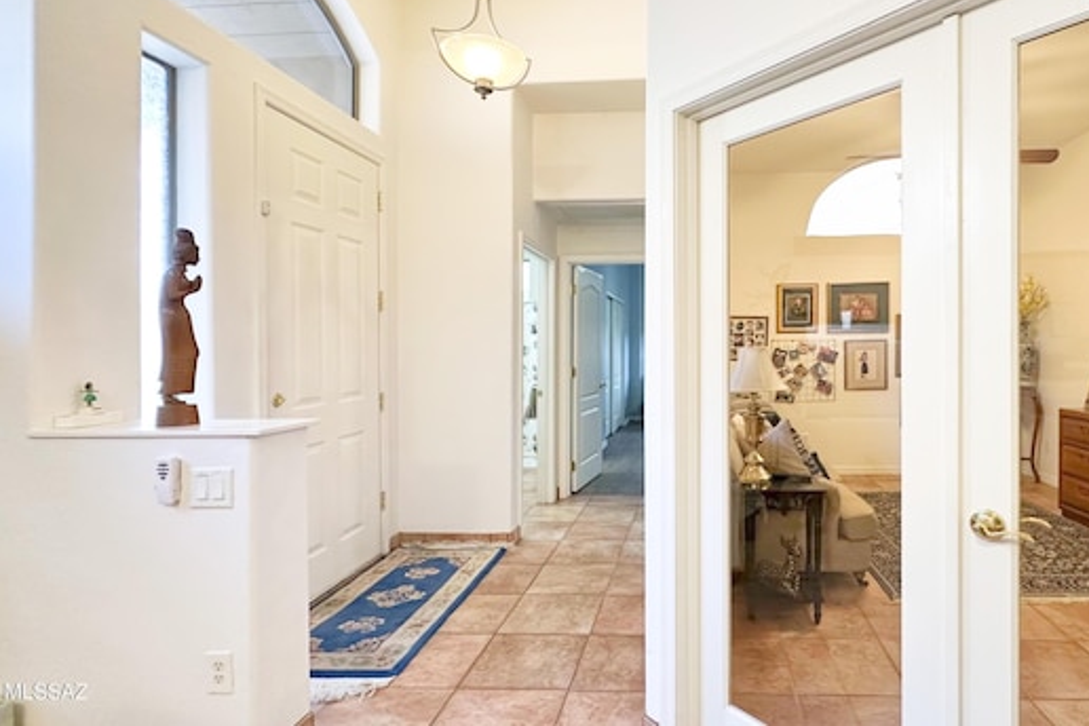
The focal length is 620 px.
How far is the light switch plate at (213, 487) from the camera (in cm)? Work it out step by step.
Edges: (189, 488), (233, 488)
Physical size: about 13.2 cm
Size in the image = 233 - 189 = 44 px
Depth = focal length * physical size / size in the image = 620 * 13.2 / 44 = 186.0 cm
